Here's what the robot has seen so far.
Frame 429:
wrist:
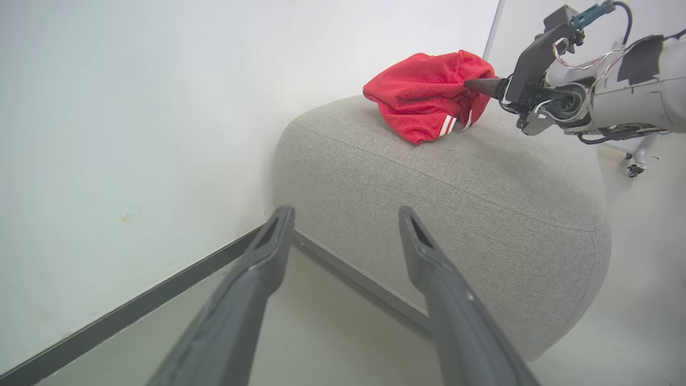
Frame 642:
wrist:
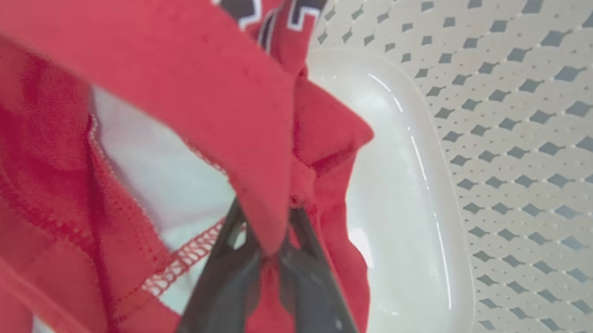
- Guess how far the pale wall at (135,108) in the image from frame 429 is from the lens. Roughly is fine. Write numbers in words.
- Thirty-five centimetres
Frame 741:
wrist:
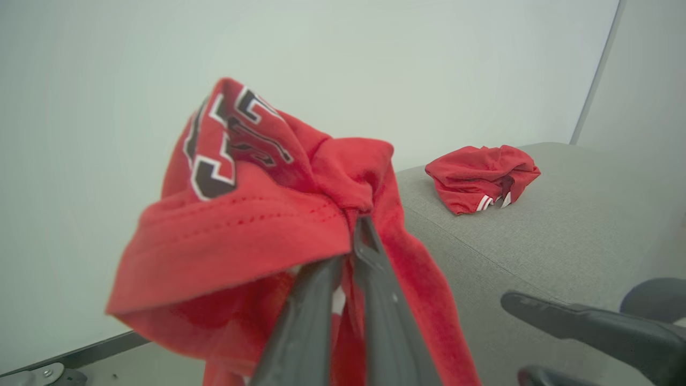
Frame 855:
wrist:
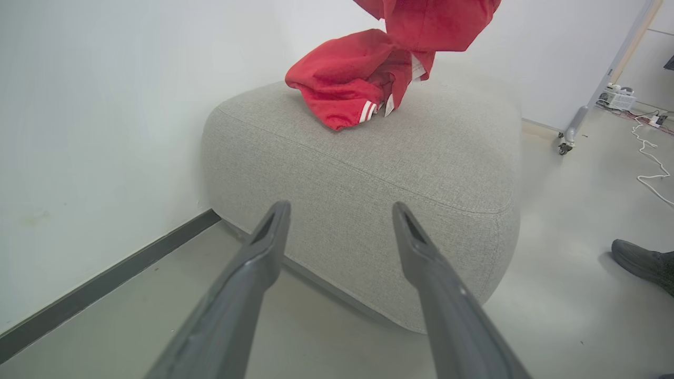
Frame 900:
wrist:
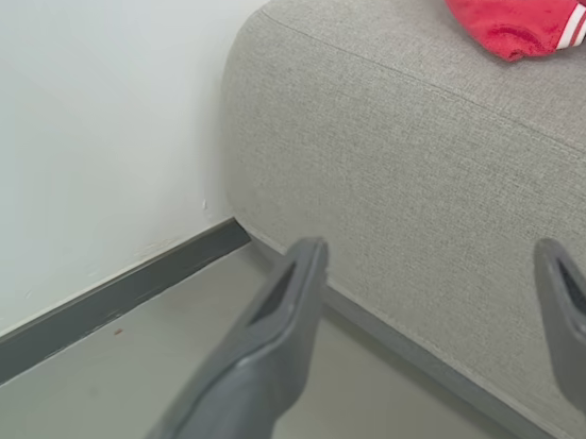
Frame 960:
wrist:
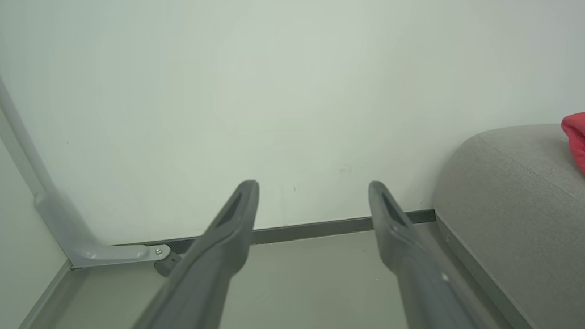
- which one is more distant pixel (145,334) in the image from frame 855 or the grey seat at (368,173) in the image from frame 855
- Pixel (145,334) in the image from frame 855
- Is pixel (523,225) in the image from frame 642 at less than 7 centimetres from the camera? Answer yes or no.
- No
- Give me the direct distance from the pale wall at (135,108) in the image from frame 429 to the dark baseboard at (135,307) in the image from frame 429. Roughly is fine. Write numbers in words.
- Thirty-six centimetres
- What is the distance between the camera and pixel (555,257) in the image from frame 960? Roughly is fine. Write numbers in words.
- Thirty-nine centimetres
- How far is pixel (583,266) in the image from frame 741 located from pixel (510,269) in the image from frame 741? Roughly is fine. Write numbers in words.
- Eleven centimetres
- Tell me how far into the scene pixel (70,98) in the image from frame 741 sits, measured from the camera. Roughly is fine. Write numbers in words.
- Thirty-eight centimetres
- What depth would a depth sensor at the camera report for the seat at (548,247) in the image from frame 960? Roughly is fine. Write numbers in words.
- Forty centimetres
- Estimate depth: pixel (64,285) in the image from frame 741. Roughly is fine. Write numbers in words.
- Forty-seven centimetres
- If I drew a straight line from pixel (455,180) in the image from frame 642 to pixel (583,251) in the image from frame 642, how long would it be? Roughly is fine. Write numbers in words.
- Seven centimetres
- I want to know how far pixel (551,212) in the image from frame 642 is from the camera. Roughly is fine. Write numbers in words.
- Seventeen centimetres
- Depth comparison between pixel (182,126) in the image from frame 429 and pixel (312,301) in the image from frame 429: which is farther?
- Pixel (312,301) in the image from frame 429
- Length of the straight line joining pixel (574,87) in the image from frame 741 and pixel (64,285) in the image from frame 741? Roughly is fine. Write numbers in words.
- One hundred ninety centimetres
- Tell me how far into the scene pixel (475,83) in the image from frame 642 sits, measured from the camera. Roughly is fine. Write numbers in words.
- Eighteen centimetres
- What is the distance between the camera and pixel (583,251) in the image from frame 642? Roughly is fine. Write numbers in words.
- Sixteen centimetres
